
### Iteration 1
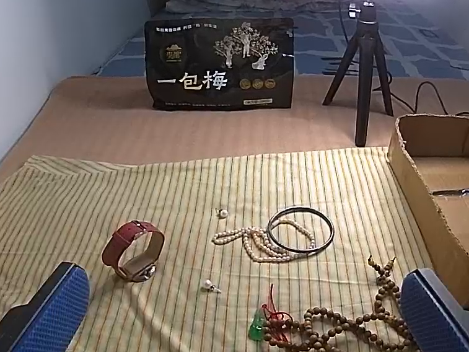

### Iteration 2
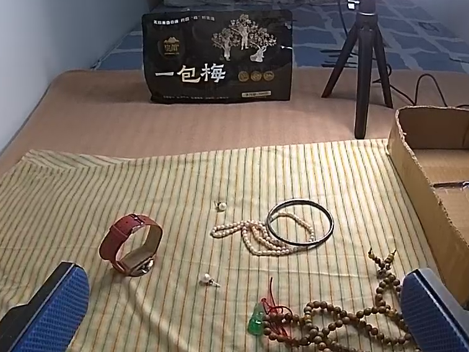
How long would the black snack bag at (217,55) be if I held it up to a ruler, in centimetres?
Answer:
23.7 centimeters.
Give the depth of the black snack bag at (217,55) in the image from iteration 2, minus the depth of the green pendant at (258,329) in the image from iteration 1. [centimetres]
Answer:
27.9 centimeters.
